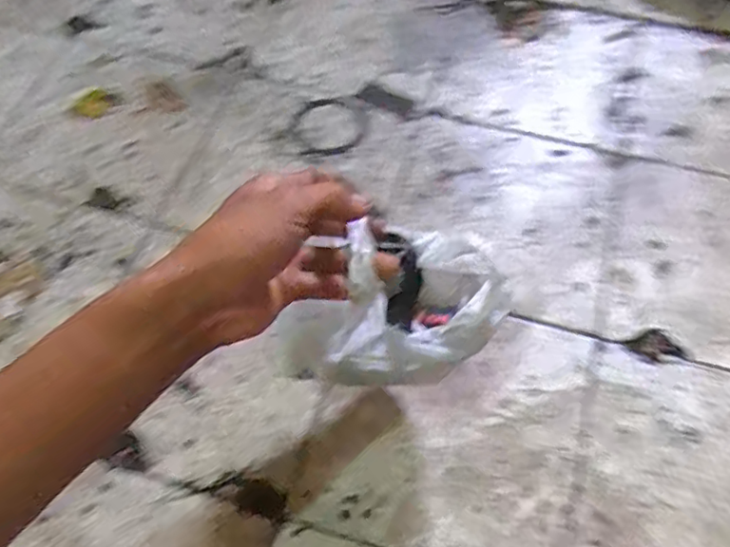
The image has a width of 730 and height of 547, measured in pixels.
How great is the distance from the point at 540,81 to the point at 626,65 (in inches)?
5.75

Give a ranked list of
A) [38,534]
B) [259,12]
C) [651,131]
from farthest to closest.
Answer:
[259,12] > [651,131] > [38,534]

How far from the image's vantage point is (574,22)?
990mm

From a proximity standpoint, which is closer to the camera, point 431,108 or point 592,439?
point 592,439

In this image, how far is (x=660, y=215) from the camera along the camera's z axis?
80.6 cm

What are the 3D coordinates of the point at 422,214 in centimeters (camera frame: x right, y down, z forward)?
(7.9, -8.1, 82.4)

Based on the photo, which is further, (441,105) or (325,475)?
(441,105)

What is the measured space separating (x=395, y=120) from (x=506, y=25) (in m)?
0.274

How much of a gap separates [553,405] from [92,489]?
0.526m

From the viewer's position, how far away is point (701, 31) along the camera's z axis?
98.7cm

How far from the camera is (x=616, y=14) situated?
3.261 ft

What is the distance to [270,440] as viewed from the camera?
2.275 ft

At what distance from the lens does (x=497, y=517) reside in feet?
2.091

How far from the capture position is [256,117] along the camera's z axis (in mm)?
930

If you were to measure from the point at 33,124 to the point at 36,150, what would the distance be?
83 mm

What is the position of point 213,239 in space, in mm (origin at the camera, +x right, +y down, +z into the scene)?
(-78, -18, 318)

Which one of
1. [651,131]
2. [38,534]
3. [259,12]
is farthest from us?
[259,12]

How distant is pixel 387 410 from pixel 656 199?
1.566ft

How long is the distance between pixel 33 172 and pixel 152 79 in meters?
0.228

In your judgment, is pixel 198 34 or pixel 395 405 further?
pixel 198 34

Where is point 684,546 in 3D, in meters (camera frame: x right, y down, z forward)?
(0.333, 0.285, 0.612)

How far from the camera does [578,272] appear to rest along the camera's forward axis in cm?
77.0

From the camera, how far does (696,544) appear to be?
613mm
